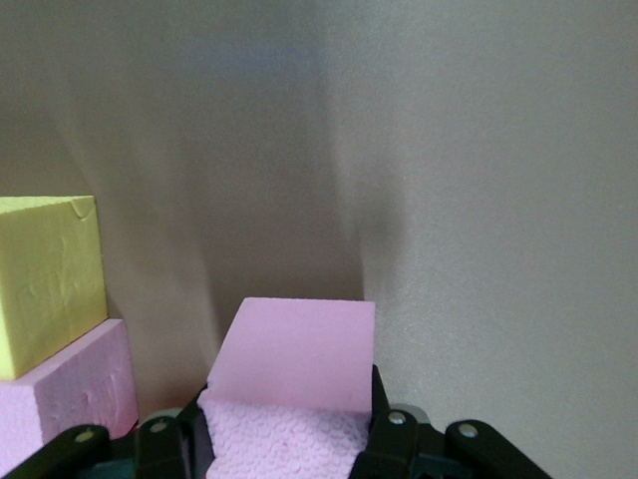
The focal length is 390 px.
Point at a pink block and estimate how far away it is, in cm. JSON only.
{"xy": [297, 353], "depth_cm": 13.8}
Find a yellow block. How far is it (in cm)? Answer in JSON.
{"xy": [52, 274], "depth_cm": 16.2}
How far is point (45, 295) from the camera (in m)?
0.16
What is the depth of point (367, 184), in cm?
18.3
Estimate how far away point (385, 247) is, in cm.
18.8
